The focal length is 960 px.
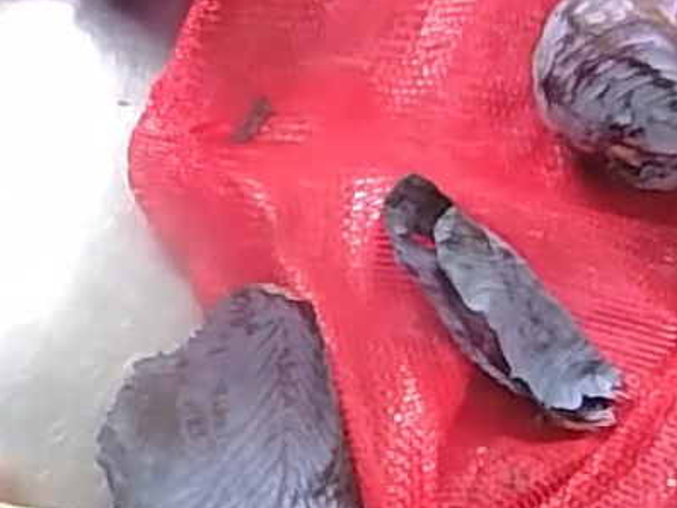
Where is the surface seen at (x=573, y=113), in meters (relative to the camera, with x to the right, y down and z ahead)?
(0.115, -0.068, 0.487)

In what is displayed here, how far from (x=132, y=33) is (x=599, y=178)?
0.922ft

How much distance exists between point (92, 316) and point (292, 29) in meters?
0.210

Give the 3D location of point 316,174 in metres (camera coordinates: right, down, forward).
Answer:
(-0.013, -0.041, 0.511)

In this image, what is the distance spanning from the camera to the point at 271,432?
451 mm

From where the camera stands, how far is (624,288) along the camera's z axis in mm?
489

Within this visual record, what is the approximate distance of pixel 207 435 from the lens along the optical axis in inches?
17.79

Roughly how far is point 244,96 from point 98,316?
155 mm

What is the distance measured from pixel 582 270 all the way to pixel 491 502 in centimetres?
13.4

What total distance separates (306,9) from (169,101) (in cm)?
13.0

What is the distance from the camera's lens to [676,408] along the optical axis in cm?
43.9

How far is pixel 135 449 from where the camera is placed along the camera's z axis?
42.6cm

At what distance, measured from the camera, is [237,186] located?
46.9cm

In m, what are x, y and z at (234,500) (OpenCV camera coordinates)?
(-0.050, 0.117, 0.440)

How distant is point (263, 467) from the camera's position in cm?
44.8

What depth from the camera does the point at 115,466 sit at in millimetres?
415

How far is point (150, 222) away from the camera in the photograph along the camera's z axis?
1.602 ft

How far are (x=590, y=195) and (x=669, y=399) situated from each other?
0.450 ft
